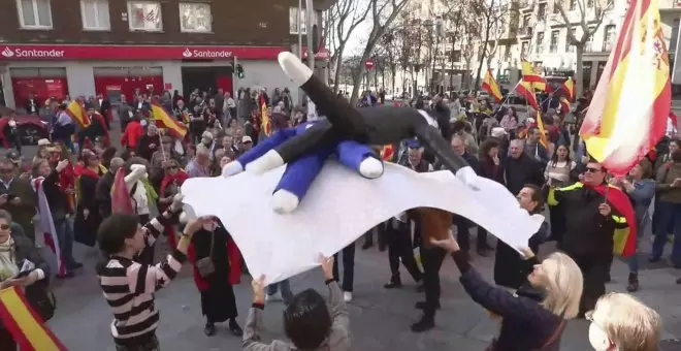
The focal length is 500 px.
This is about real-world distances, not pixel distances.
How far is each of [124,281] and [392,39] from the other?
111 feet

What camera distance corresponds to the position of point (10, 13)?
72.1 feet

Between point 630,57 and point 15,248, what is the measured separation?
488 centimetres

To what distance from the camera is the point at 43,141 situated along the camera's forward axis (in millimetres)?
7387

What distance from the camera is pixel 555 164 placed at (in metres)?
6.62

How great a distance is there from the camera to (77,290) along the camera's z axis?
559 cm

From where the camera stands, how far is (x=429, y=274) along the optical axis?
4.56 metres

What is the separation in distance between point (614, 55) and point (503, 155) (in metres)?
4.04

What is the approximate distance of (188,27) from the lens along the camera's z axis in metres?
26.3

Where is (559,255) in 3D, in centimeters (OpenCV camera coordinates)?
(114, 41, 257)

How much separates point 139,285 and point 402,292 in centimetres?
338

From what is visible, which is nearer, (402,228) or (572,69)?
(402,228)

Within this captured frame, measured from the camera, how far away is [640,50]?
372 cm

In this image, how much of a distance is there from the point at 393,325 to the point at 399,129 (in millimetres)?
2443

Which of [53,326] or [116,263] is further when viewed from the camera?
[53,326]

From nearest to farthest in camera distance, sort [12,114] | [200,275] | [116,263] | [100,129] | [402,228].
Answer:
[116,263], [200,275], [402,228], [100,129], [12,114]

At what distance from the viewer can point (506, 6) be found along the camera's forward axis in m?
30.5

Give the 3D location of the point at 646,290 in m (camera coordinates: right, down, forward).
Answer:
(3.33, 1.25, 5.39)

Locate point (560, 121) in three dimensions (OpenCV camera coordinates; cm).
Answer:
(471, -116, 1058)

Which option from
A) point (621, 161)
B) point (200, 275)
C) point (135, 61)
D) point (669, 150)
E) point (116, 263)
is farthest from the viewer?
point (135, 61)

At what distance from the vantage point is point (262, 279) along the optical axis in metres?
2.24

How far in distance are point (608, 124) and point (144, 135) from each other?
747 cm

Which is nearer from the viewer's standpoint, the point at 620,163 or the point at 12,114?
the point at 620,163
